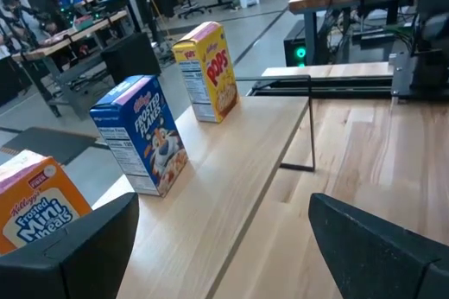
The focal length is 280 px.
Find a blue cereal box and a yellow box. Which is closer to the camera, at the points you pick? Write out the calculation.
Blue cereal box: pixel (129, 112), depth ≈ 26.9 cm
Yellow box: pixel (201, 52), depth ≈ 36.3 cm
Compare the depths: 26.9 < 36.3
Closer: blue cereal box
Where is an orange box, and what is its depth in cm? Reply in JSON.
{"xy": [24, 200], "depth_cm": 21.0}
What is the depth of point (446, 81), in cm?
53.4
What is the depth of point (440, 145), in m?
0.46
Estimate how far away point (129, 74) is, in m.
3.36
